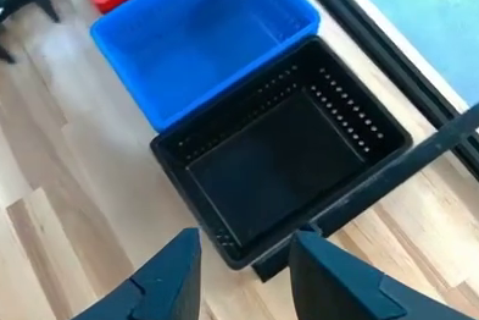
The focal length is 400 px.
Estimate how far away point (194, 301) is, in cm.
8.4
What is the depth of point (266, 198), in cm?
36.4
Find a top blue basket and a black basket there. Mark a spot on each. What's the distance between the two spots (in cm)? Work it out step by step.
Top blue basket: pixel (219, 16), depth ≈ 39.5 cm
Black basket there: pixel (268, 152), depth ≈ 36.9 cm
Gap across the image ≈ 14.4 cm
Depth gap = 39.5 - 36.9 = 2.6 cm
Straight-line distance = √(gap across the image² + depth gap²) = √(14.4² + 2.6²) = 14.6 cm
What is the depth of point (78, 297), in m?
0.38
